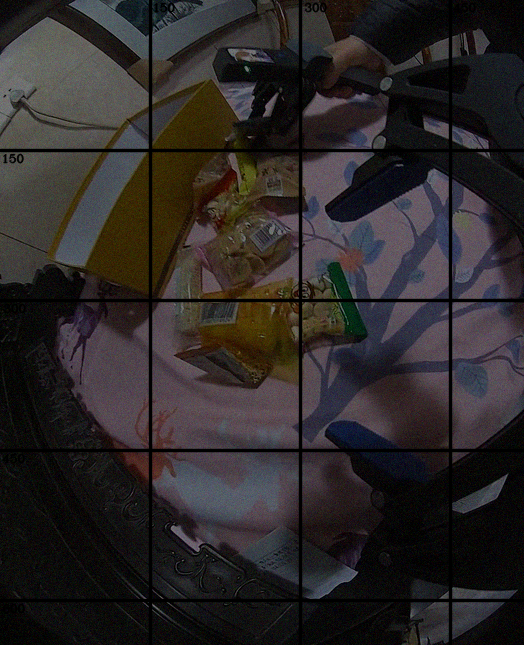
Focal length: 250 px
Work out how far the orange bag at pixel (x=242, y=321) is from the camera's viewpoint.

It's about 7.8 inches away.

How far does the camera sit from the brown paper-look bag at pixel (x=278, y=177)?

9.3 inches from the camera.

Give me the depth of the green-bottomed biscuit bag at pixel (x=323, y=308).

Estimated at 8.1 inches.

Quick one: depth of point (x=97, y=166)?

Approximately 12.6 inches.

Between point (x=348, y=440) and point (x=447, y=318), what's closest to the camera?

Point (x=348, y=440) is the nearer one.

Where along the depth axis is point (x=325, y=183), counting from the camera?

It's about 9.7 inches away.

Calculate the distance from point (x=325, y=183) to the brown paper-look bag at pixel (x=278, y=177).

It's about 2.2 inches.

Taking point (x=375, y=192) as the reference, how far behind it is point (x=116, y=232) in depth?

That's about 5.6 inches.

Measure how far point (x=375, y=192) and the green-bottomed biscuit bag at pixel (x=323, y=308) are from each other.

My estimate is 5.2 inches.

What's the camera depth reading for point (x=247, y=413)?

The camera is 8.9 inches from point (x=247, y=413).

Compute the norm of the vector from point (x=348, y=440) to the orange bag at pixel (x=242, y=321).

Estimated: 5.1 inches.

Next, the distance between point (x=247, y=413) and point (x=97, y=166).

Close to 19.0 inches.

